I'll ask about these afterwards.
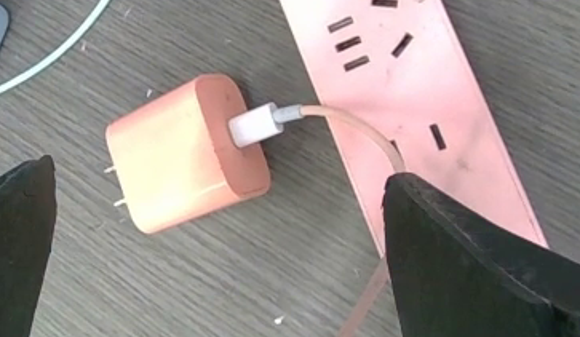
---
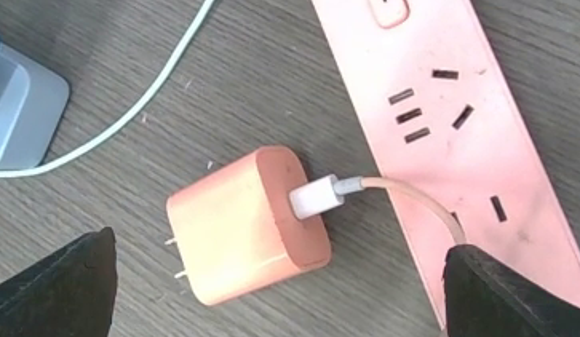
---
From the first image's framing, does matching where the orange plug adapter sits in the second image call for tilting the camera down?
no
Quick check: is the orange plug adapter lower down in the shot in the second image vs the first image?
yes
